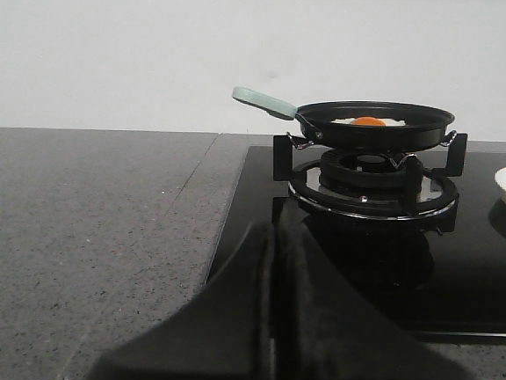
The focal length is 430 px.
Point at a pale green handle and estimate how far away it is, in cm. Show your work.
Pixel: (263, 102)
Opposite edges: (232, 92), (295, 114)
Size in pixels = √((295 - 232)² + (114 - 92)²) = 67 px
Physical size ≈ 6.3 cm
Depth = focal length · physical size / size in pixels = 430 · 6.3 / 67 = 40.4 cm
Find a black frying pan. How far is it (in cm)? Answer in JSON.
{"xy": [377, 127], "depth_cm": 38.2}
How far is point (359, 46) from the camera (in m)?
0.709
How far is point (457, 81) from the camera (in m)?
0.724
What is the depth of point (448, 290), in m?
0.298
